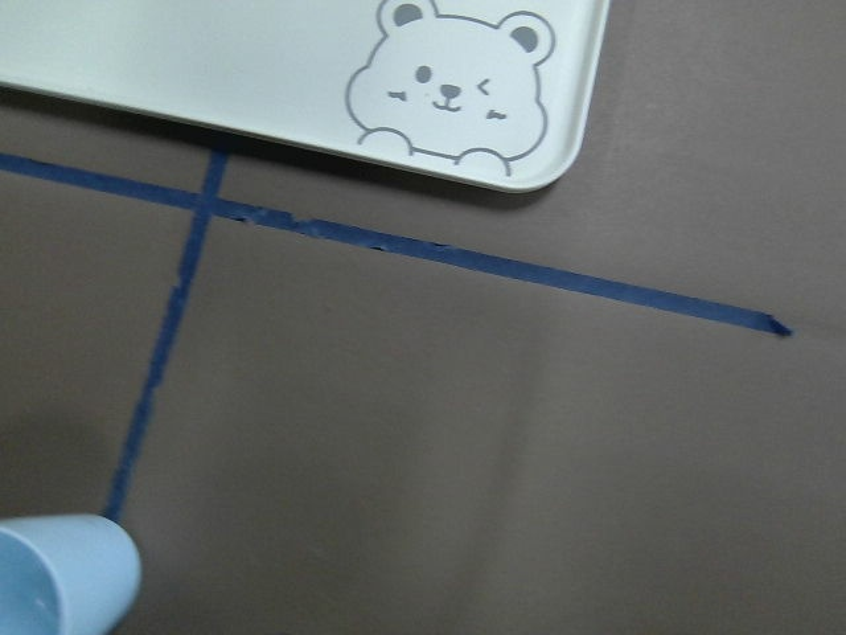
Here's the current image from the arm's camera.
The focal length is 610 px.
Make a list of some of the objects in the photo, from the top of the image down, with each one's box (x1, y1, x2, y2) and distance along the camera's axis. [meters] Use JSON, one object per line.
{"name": "white bear tray", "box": [0, 0, 611, 192], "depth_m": 0.341}
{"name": "blue tape", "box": [103, 152, 227, 521], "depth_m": 0.331}
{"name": "blue tape", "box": [0, 153, 200, 209], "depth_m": 0.336}
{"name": "blue tape", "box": [214, 200, 793, 336], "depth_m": 0.328}
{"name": "light blue cup", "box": [0, 515, 140, 635], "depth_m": 0.244}

